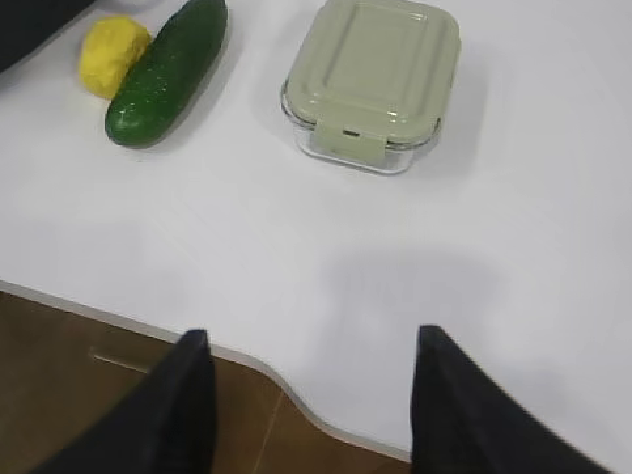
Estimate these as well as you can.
Input: What is the distance between the camera and the spot at pixel (501, 125)?
Options: 71.6 cm | 50.3 cm
Output: 50.3 cm
Input: Find the distance between the spot at pixel (501, 359) and the camera.
Options: 65.4 cm | 39.4 cm
Output: 39.4 cm
Input: please estimate depth for the spot at pixel (542, 198)
Options: 122.6 cm | 75.6 cm | 46.6 cm | 28.8 cm
Output: 46.6 cm
Input: Which sits further from the lens, the spot at pixel (52, 384) or the spot at pixel (378, 355)?
Options: the spot at pixel (52, 384) | the spot at pixel (378, 355)
Output: the spot at pixel (52, 384)
